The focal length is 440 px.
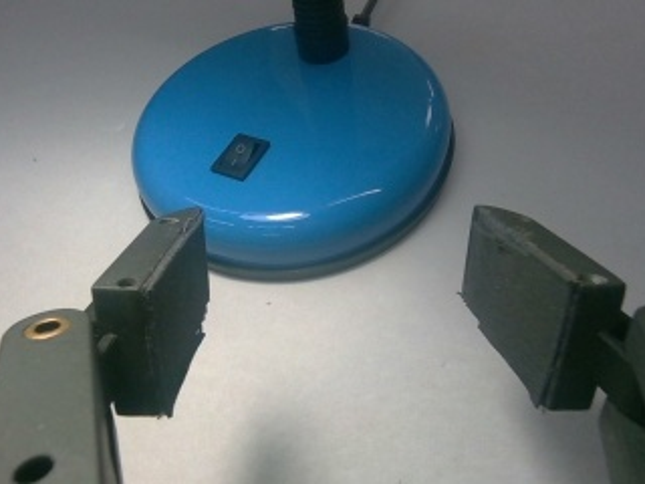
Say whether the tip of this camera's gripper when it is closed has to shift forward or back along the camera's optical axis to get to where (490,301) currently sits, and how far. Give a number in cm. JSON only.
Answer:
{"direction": "back", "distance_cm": 1.9}

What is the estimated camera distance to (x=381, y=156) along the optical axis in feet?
0.539

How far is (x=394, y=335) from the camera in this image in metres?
0.150

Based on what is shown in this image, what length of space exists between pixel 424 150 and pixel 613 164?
0.082 metres

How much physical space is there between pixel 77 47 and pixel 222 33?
0.099 meters

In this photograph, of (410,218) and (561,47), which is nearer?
(410,218)

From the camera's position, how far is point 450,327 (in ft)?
0.491

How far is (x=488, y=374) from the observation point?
140mm

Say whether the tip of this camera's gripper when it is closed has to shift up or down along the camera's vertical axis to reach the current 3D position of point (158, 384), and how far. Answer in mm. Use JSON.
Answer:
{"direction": "down", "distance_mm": 17}

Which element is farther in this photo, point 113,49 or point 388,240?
point 113,49

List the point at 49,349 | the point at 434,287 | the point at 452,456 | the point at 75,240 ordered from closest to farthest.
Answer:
the point at 49,349 < the point at 452,456 < the point at 434,287 < the point at 75,240

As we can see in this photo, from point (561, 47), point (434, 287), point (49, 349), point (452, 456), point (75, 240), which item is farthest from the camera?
point (561, 47)

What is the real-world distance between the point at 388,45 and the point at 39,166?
0.182 m

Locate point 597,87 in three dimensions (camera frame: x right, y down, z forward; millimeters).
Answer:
(128, -72, 207)

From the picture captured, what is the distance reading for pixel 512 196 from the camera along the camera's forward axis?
0.178 m

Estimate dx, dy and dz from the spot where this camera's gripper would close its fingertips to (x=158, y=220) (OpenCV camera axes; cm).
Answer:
(-3.9, -1.1, -2.0)

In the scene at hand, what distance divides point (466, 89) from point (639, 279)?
0.372ft

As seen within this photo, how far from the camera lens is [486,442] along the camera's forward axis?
129mm

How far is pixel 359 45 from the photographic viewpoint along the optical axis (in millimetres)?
202

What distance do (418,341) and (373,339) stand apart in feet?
0.048

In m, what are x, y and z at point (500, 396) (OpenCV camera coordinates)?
(0.055, 0.047, 0.136)

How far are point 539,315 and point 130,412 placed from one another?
0.073m

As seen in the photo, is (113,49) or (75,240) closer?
(75,240)

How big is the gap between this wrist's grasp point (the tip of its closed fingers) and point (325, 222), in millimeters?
43

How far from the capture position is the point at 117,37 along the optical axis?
0.919 feet

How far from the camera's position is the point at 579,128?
19.4cm

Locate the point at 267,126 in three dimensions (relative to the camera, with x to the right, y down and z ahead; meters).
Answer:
(-0.023, -0.047, 0.177)
